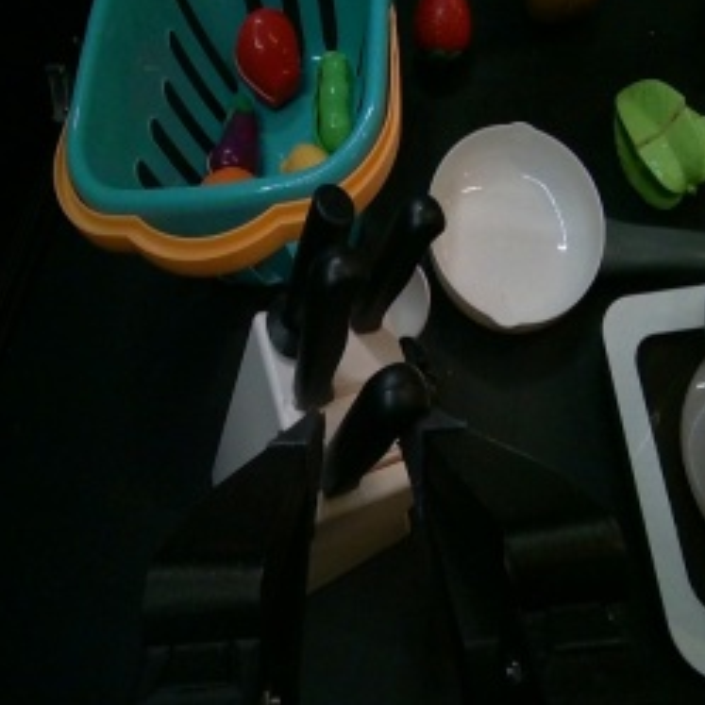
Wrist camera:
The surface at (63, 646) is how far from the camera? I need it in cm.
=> 28.0 cm.
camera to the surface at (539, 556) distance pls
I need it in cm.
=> 7.2 cm.
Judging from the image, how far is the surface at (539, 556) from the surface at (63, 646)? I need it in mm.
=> 321 mm.
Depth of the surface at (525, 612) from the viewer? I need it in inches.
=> 2.8 in.
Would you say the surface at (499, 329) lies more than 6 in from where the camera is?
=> Yes.
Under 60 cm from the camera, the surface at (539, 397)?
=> Yes.
